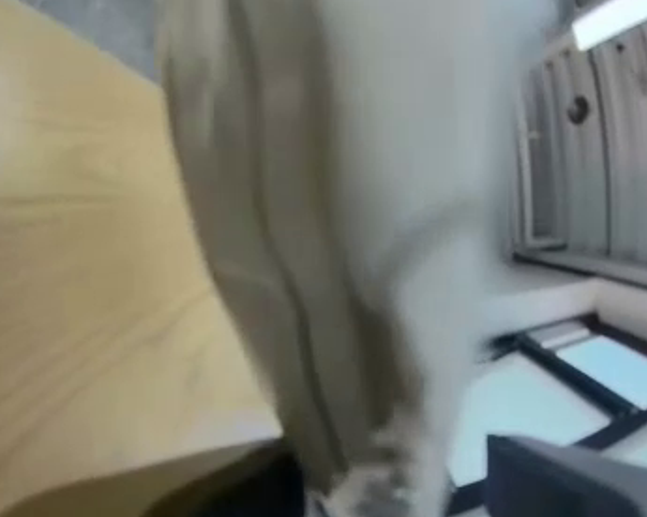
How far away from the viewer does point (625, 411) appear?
592 mm

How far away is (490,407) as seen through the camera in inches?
42.38

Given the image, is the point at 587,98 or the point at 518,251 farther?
the point at 518,251

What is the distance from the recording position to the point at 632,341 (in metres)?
1.019

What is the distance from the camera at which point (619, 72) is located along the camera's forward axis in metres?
1.123

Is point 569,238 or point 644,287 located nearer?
point 644,287

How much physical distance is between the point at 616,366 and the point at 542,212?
1763 mm

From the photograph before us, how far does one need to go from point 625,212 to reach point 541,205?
0.992 metres

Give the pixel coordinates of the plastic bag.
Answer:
[338,193]

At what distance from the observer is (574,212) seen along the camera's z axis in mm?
1819

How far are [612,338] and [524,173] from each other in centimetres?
152.6

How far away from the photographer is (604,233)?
150.4cm

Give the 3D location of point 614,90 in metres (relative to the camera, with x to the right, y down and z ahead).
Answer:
(1.924, -1.324, 1.213)

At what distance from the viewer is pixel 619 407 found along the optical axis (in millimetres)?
626

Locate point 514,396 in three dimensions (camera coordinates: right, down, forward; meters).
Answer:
(0.927, 0.681, 1.076)

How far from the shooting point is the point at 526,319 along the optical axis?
1.416 meters

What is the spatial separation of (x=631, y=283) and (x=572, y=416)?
1114mm

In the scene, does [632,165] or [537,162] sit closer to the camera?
[632,165]
